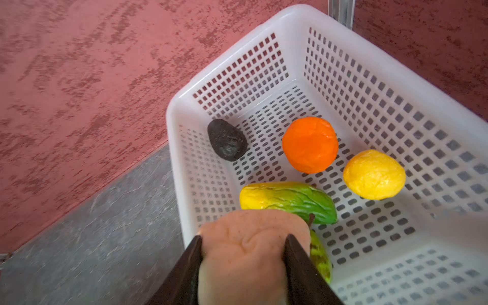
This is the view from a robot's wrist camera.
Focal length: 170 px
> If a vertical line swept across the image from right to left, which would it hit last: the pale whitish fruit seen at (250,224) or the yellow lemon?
The pale whitish fruit
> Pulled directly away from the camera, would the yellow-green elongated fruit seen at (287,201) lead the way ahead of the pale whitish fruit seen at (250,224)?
Yes
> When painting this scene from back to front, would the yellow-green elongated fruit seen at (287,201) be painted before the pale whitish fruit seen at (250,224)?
Yes
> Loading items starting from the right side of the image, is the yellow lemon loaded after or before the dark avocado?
Before
